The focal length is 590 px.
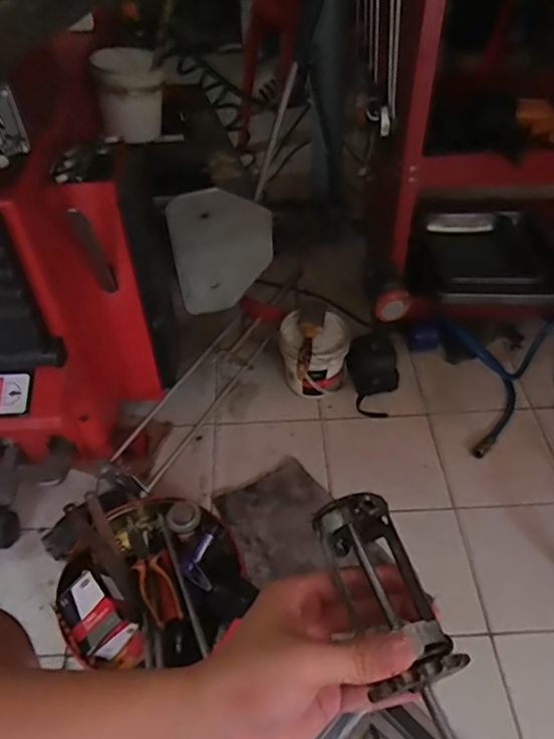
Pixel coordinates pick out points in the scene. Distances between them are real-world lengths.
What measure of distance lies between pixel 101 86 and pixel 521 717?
1.125m

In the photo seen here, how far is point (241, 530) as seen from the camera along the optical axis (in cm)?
92.5

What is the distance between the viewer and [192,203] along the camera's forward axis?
33.83 inches

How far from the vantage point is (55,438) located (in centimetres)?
97.1

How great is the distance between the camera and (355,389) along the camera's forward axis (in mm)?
1115

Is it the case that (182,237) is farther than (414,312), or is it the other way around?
(414,312)

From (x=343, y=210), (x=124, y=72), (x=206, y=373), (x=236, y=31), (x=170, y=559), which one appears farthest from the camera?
(x=236, y=31)

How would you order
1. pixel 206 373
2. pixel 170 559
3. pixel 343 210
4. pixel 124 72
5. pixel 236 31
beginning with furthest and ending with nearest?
1. pixel 236 31
2. pixel 343 210
3. pixel 206 373
4. pixel 124 72
5. pixel 170 559

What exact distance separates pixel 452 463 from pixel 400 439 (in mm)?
97

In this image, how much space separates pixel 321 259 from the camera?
145.8cm

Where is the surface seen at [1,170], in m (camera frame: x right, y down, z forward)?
(-0.315, -0.228, 0.674)

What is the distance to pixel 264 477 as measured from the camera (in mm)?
1007

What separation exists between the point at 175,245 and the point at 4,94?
32.2 centimetres

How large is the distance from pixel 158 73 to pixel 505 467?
90.0 cm

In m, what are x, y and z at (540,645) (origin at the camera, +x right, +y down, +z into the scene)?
(0.363, 0.380, 0.812)

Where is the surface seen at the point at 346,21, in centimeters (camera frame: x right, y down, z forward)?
(13.8, -68.9, 116.7)

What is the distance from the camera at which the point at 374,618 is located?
35.4cm

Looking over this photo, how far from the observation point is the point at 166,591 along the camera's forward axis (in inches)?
32.97

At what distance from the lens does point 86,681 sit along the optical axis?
1.011 feet

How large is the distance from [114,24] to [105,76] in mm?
268

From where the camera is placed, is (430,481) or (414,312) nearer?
(430,481)

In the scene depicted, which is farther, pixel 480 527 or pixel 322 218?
pixel 322 218

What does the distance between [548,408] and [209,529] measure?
66.9cm
